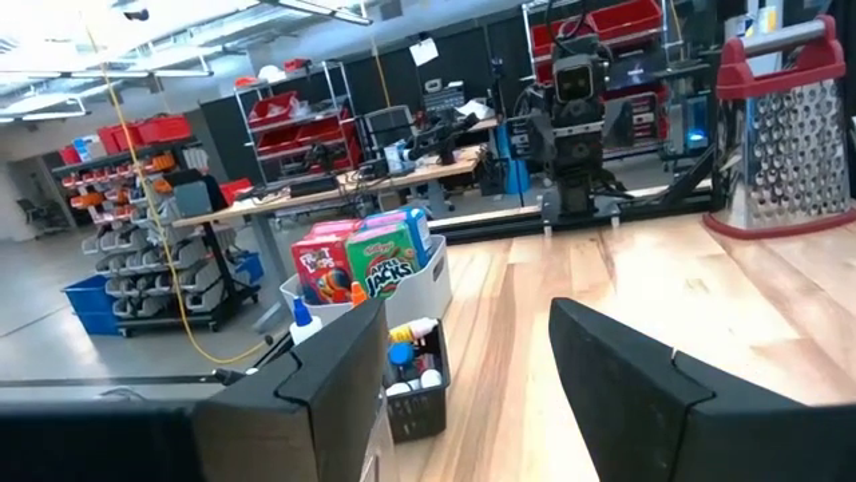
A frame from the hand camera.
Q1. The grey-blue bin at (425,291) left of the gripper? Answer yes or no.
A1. yes

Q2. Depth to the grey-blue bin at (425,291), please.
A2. 19.6 inches

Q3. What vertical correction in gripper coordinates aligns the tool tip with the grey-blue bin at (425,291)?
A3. down: 6.5 inches

